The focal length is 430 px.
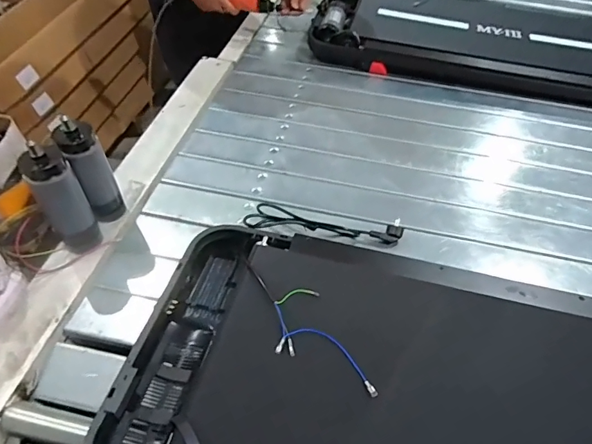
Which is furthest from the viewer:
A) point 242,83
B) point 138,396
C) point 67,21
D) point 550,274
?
point 67,21

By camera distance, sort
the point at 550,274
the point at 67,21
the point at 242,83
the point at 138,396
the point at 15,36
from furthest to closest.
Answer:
the point at 67,21 > the point at 15,36 > the point at 242,83 > the point at 550,274 > the point at 138,396

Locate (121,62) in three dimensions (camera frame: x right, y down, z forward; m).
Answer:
(-0.758, -0.695, 1.988)

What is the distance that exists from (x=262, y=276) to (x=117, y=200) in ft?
1.302

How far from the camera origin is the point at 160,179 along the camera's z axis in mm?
1033

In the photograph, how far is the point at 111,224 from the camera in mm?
935

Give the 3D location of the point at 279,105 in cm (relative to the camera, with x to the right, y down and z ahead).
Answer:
(-4.2, -31.6, 120.2)

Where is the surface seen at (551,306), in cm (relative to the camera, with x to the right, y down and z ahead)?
(46.3, 15.4, 74.1)

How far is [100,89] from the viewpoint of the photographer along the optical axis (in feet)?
6.222

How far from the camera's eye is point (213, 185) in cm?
102.3

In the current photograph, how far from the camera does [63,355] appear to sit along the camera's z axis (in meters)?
0.747

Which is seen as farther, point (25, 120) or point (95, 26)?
point (95, 26)

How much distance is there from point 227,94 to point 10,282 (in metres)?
0.713

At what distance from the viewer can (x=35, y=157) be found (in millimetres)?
753

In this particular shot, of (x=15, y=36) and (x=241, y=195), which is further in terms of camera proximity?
(x=15, y=36)

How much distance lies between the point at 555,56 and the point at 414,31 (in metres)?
0.454

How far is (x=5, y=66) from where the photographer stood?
1458 mm

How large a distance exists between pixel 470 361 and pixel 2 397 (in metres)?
0.844

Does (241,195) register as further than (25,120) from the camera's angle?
No

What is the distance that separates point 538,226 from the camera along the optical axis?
3.130 feet

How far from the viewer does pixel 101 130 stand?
1901mm

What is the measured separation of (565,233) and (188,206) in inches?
33.70

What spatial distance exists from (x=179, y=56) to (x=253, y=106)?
21.26 inches
